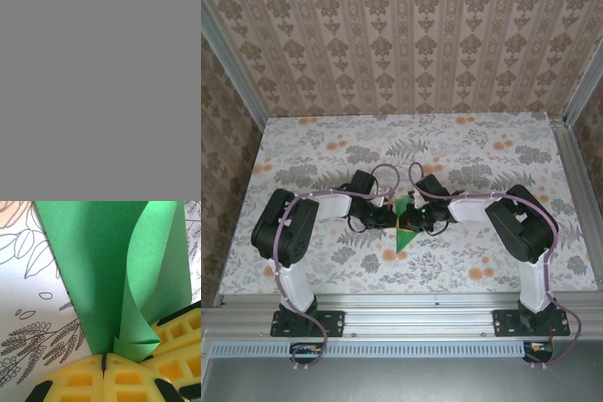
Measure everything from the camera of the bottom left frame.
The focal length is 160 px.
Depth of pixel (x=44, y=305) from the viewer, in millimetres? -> 67 mm
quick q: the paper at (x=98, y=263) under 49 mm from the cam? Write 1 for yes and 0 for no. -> 0
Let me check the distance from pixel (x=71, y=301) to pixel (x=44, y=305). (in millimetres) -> 12 mm
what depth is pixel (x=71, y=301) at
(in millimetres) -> 74 mm
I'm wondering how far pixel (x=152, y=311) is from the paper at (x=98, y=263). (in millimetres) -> 52 mm
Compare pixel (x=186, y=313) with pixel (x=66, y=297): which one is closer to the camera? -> Pixel (x=66, y=297)
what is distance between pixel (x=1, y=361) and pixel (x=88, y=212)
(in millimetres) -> 69 mm
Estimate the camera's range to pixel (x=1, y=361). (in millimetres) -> 61 mm
